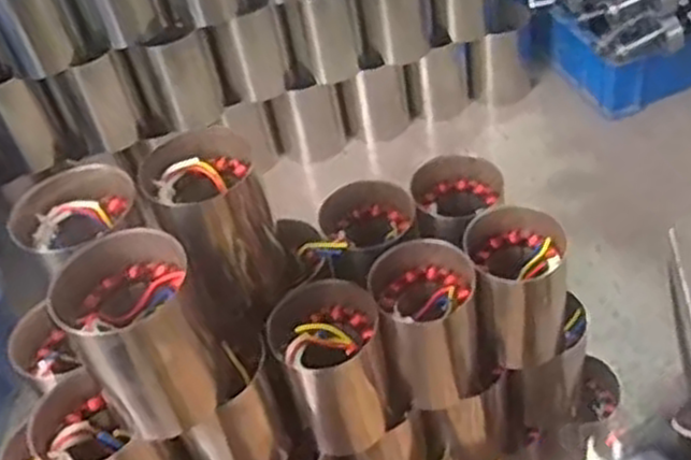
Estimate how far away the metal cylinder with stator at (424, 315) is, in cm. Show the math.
Edge pixels: (408, 241), (464, 399)
Actual size ~ 15.8 cm
Size in pixels = sqrt((464 - 408)**2 + (399 - 241)**2) = 168 px
Focal length ~ 810 px
Depth = focal length * actual size / size in pixels = 810 * 15.8 / 168 = 76.2 cm
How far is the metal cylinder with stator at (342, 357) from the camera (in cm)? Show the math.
Edge pixels: (302, 285), (373, 446)
Actual size ~ 15.9 cm
Size in pixels = sqrt((373 - 302)**2 + (446 - 285)**2) = 176 px
Depth = focal length * actual size / size in pixels = 810 * 15.9 / 176 = 73.2 cm
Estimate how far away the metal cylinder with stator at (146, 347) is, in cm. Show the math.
Edge pixels: (92, 242), (208, 417)
Actual size ~ 16.1 cm
Size in pixels = sqrt((208 - 92)**2 + (417 - 242)**2) = 210 px
Depth = focal length * actual size / size in pixels = 810 * 16.1 / 210 = 62.1 cm
